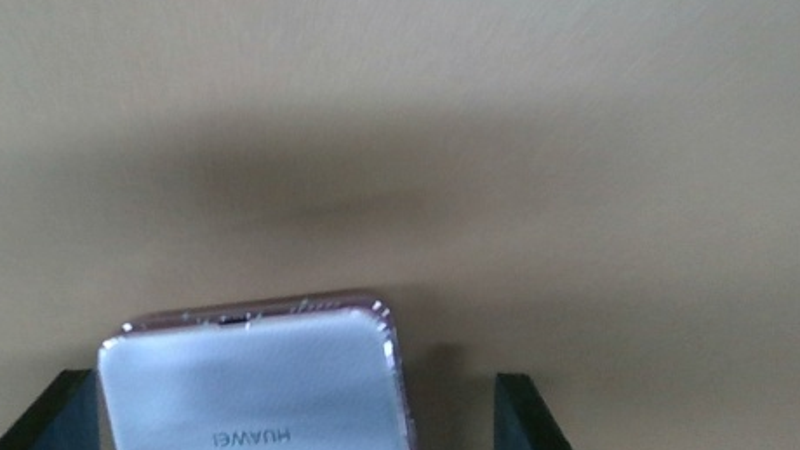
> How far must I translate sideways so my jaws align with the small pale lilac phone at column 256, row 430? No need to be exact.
0.01 m to the left
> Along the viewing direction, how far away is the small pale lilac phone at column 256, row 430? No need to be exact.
0.16 m
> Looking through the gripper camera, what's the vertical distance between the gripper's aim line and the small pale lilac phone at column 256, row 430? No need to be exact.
0.01 m down
